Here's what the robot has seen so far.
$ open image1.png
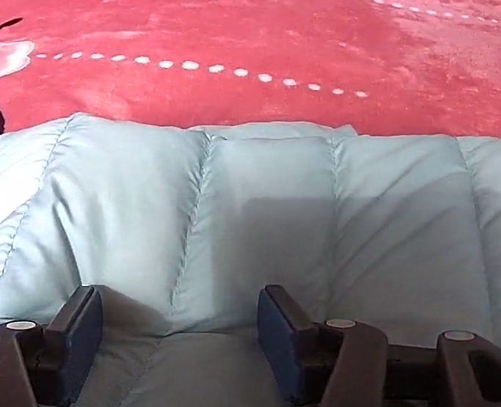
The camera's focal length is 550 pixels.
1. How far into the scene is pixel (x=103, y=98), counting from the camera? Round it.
~0.36m.
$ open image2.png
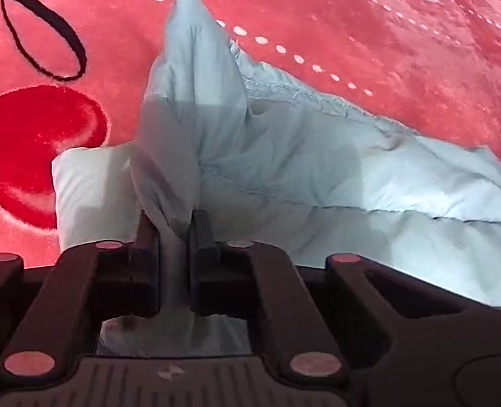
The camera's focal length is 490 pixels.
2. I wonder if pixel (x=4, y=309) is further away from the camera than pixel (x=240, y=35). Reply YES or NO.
NO.
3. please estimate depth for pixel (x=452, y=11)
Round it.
~0.59m.
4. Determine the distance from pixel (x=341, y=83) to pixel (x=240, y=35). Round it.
~0.09m.
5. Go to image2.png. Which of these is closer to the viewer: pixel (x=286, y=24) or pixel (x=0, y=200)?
Pixel (x=0, y=200).
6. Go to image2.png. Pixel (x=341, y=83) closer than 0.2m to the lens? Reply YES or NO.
NO.
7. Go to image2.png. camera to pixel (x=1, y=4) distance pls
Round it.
~0.28m.
